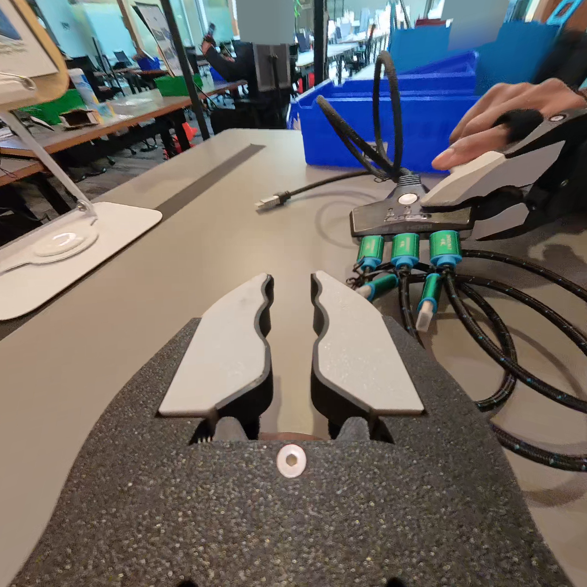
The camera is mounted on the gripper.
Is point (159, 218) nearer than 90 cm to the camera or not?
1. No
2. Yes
2
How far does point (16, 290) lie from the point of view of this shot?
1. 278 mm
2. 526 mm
1
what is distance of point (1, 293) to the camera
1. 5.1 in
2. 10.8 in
2
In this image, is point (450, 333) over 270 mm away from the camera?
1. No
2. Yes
1
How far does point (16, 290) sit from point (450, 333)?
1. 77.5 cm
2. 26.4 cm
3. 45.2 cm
3
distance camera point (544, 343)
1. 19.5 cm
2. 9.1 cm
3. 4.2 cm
1
